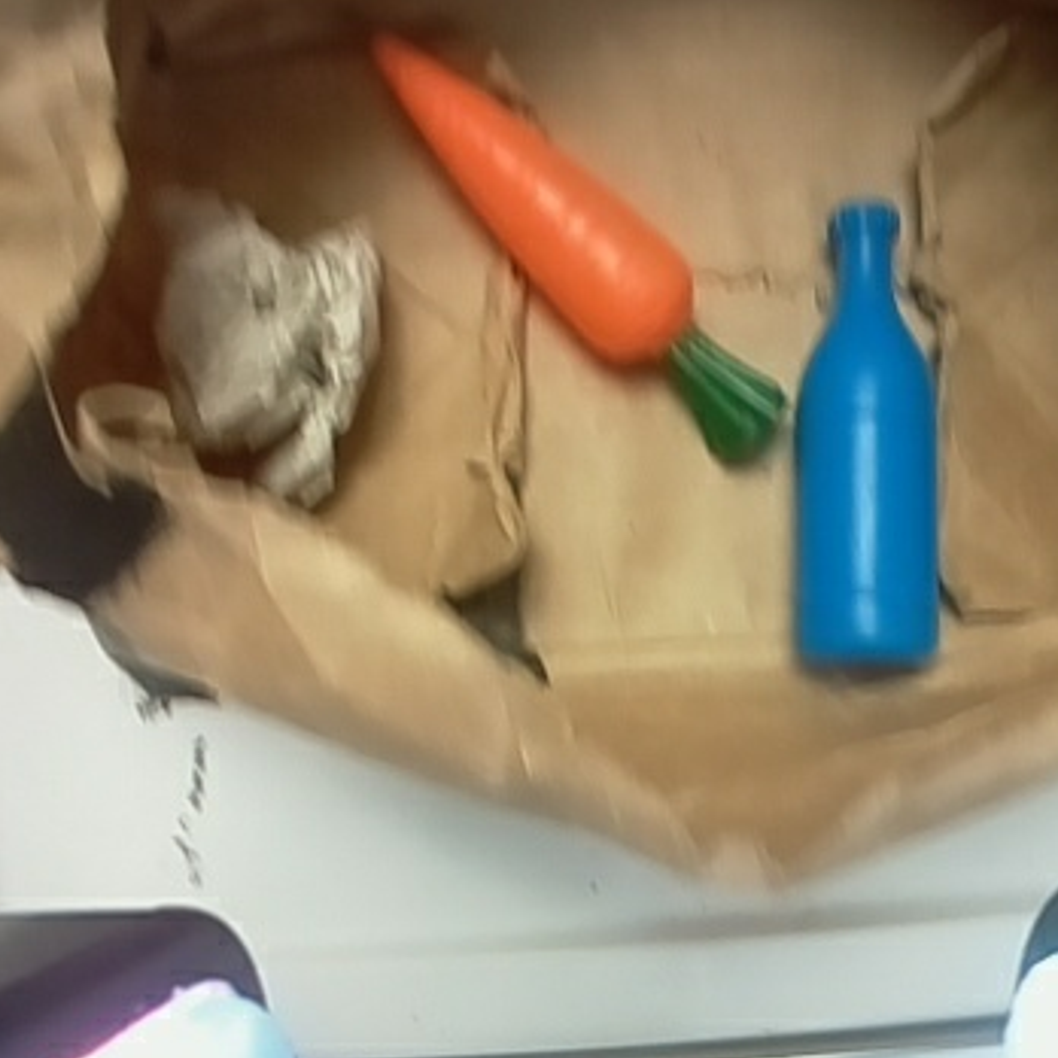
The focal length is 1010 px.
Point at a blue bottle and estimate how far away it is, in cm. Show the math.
Location: (871, 439)
Opposite edges: (867, 205), (867, 670)
Size in the image = 670 - 205 = 465 px
Physical size ≈ 10.9 cm
Depth = focal length * physical size / size in the image = 1010 * 10.9 / 465 = 23.7 cm
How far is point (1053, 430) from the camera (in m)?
0.24
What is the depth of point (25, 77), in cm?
14.6
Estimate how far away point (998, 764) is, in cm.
11.6
